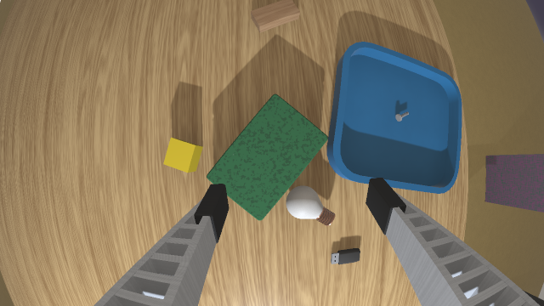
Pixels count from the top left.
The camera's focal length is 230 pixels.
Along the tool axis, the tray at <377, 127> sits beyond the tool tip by 142 millimetres.
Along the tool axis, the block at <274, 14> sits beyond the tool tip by 173 millimetres.
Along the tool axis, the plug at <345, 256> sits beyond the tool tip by 76 millimetres.
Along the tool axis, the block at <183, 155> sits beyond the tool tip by 93 millimetres.
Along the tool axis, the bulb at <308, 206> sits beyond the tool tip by 76 millimetres.
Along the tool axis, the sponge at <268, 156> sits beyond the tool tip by 92 millimetres.
